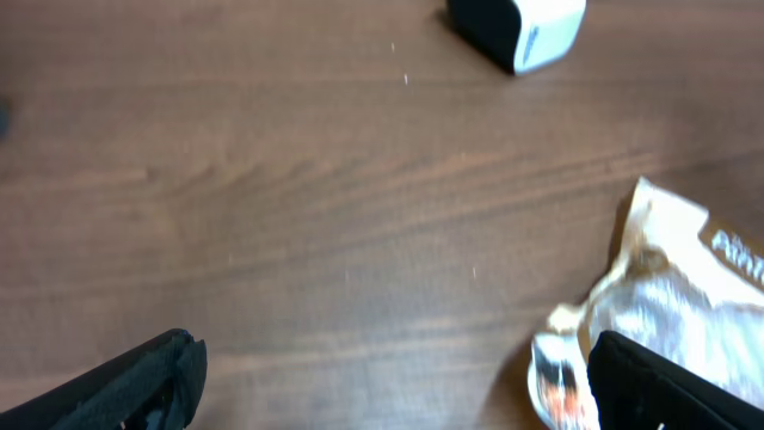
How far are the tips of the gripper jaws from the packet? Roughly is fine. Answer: about 0.18 meters
